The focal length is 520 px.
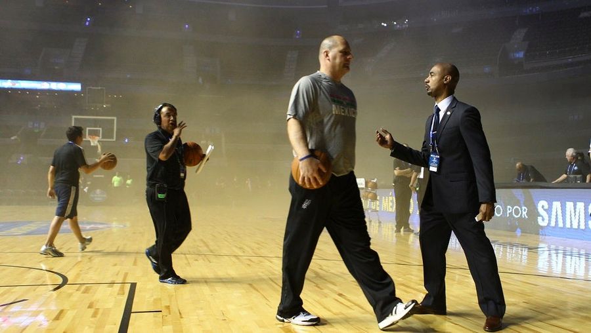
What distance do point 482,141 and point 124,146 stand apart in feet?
90.2

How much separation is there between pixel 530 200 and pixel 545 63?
14719 mm

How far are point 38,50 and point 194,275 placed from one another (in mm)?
27723

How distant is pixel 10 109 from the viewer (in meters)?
28.0

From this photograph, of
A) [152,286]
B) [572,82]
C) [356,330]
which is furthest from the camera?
[572,82]

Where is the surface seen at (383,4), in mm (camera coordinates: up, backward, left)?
(8413, -26812, -4557)

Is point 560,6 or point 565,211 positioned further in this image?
point 560,6

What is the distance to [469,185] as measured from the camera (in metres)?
3.15

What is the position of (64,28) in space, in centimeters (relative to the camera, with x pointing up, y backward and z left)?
(736, -2745, 1228)

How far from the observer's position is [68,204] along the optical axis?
21.1 ft

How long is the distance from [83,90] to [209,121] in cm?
689

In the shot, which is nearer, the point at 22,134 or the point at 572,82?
the point at 572,82

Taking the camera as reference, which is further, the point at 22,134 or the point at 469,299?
the point at 22,134

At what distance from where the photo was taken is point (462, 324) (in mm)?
3178

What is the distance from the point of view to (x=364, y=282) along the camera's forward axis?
3.01 meters

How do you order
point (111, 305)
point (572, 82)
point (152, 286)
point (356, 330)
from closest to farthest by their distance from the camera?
point (356, 330)
point (111, 305)
point (152, 286)
point (572, 82)

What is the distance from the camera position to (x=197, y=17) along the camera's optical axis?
100 ft

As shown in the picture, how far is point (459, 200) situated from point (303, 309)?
1157 millimetres

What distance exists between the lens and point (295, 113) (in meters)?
2.94

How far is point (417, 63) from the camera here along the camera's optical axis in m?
26.7

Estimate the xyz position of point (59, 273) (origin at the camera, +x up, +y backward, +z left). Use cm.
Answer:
(-106, -511, 234)

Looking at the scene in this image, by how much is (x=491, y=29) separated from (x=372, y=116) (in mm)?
7252

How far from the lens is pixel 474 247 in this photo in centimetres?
311
